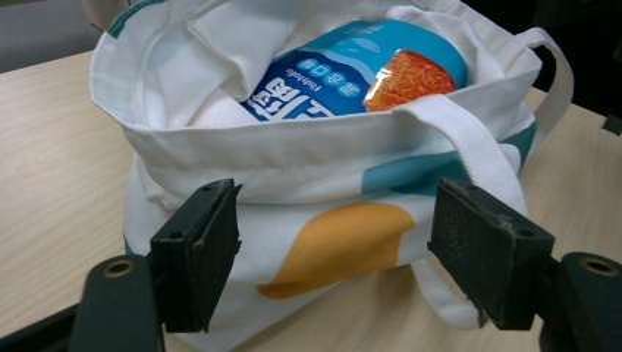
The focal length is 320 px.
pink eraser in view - no
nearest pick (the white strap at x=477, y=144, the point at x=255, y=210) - the white strap at x=477, y=144
